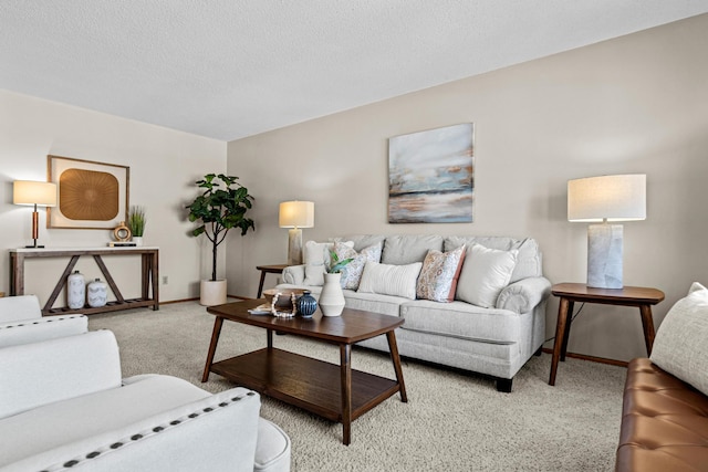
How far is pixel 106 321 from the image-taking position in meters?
4.13

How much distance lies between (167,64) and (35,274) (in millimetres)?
2760

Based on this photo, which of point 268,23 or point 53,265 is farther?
point 53,265

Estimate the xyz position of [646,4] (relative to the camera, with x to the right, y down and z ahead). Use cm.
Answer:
(186, -147, 242)

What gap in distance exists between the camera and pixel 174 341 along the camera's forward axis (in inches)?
132

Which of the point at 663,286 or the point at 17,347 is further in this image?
the point at 663,286

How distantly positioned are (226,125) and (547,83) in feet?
12.5

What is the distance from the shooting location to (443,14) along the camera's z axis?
251 centimetres

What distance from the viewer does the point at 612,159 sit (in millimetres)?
2840

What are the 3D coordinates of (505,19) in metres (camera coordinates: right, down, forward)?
(1.02, -1.46, 2.55)

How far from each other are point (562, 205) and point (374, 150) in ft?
6.42

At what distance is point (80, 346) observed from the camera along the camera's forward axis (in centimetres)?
122

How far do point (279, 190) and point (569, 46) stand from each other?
11.8 feet

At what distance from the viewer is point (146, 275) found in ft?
16.1

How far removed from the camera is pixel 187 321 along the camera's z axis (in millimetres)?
4145

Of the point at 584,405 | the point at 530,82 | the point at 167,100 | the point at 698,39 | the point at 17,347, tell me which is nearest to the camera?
the point at 17,347

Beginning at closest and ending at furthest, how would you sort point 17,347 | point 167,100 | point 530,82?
point 17,347, point 530,82, point 167,100

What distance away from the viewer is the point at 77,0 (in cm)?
237

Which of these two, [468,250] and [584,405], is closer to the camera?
[584,405]

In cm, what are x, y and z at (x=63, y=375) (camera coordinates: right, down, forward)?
(-90, 43, 118)

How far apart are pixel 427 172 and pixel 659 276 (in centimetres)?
200

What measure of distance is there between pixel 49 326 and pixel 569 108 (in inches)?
138

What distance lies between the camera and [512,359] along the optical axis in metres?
2.30
